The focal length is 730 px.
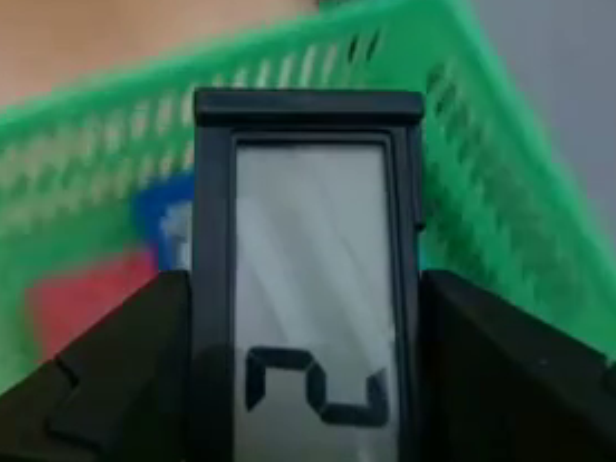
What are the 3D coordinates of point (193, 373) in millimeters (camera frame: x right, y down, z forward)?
(-15, 18, 95)

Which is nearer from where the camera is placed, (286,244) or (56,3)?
(286,244)

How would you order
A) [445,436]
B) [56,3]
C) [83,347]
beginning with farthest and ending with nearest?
[56,3], [445,436], [83,347]

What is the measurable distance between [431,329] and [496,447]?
0.79 inches

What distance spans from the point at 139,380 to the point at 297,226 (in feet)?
0.122

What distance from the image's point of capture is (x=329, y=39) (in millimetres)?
183

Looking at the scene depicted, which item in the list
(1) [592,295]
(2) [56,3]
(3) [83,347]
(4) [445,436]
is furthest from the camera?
(2) [56,3]

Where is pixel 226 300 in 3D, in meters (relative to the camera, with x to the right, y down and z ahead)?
(-0.011, 0.009, 0.098)

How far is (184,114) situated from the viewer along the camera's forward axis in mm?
184

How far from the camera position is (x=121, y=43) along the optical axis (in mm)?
227

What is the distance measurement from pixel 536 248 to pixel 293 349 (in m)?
0.111

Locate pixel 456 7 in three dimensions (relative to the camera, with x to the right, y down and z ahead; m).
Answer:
(0.037, -0.057, 0.185)

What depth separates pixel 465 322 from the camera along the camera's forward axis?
0.090 m

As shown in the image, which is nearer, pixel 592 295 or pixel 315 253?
pixel 315 253

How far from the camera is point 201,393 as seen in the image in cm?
9.5

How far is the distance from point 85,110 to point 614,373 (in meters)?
0.126

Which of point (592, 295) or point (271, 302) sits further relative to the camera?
point (592, 295)

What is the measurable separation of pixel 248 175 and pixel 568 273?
4.30 inches

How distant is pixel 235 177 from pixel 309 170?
0.011m

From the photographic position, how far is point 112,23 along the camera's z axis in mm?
229

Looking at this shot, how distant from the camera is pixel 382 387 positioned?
0.322 feet

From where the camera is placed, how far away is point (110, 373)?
0.072 m

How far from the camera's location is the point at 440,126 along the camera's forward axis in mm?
208
